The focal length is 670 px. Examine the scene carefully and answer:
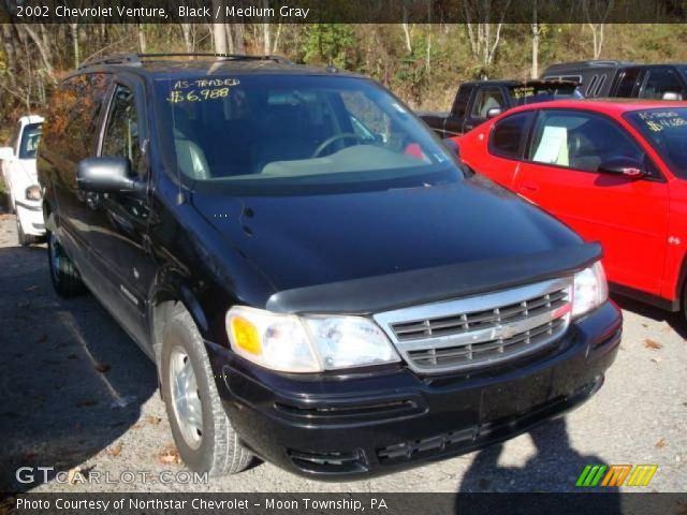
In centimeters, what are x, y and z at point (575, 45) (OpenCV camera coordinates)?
(1044, -953, 3028)

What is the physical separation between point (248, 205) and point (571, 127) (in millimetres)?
3567

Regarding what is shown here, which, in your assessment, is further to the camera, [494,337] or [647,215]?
[647,215]

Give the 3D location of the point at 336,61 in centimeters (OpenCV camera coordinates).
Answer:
(-23, -655, 2252)

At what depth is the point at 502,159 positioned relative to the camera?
6172mm

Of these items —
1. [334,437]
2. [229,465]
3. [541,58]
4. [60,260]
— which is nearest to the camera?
[334,437]

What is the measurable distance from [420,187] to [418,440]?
1418mm

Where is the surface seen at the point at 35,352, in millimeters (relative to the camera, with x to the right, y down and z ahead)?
(-2138, 660, 4684)

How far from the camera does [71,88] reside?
5254 millimetres

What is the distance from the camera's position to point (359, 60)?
941 inches

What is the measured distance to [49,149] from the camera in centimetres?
533

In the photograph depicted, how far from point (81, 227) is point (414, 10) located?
2581 centimetres

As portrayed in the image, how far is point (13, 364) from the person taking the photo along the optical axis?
14.7 feet

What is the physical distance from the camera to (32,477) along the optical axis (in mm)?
3143

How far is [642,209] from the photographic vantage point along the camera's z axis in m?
4.71

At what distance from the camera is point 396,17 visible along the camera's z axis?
26.5m

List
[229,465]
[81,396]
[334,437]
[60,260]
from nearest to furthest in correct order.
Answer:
[334,437] < [229,465] < [81,396] < [60,260]

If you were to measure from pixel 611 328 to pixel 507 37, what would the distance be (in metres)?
27.5

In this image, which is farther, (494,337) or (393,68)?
(393,68)

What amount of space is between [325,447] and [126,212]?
1.84m

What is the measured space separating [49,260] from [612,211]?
15.1 feet

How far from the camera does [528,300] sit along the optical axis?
2703mm

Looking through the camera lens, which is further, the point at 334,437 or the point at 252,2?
the point at 252,2
